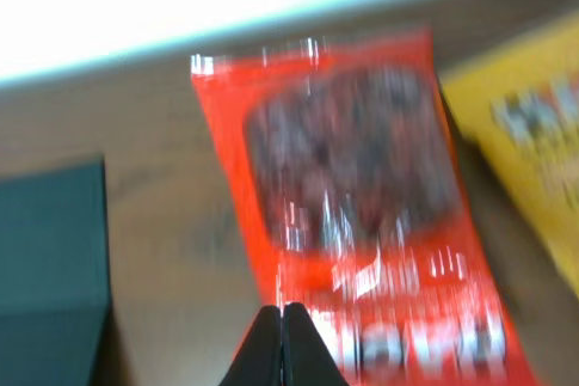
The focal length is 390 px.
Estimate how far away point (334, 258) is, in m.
0.148
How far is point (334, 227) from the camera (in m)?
0.150
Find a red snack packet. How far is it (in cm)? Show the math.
Location: (326, 116)
Edges: (254, 270), (464, 200)
Size in pixels = √((464 − 254)² + (270 − 200)²) = 221 px
Real size ≈ 8.6 cm
Distance from the camera = focal length × real size ÷ size in pixels = 390 × 8.6 ÷ 221 = 15.2 cm
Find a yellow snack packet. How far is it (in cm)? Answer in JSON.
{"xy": [555, 99], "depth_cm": 15.0}
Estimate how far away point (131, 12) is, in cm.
20.8
